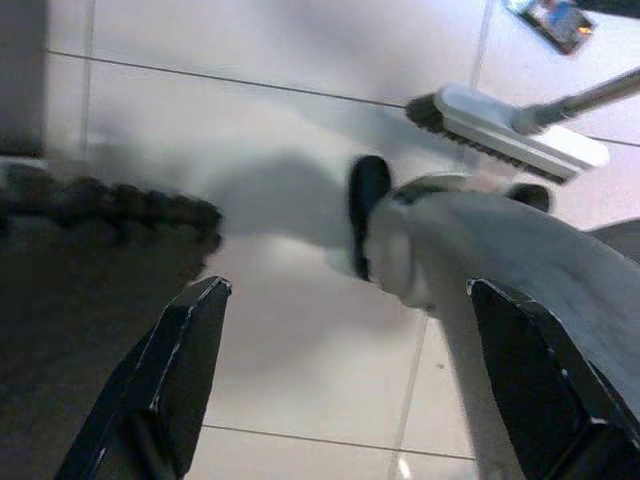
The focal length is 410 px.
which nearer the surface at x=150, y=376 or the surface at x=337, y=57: The surface at x=150, y=376
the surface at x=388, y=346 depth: 68.9 centimeters
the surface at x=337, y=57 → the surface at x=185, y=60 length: 22.5 centimeters
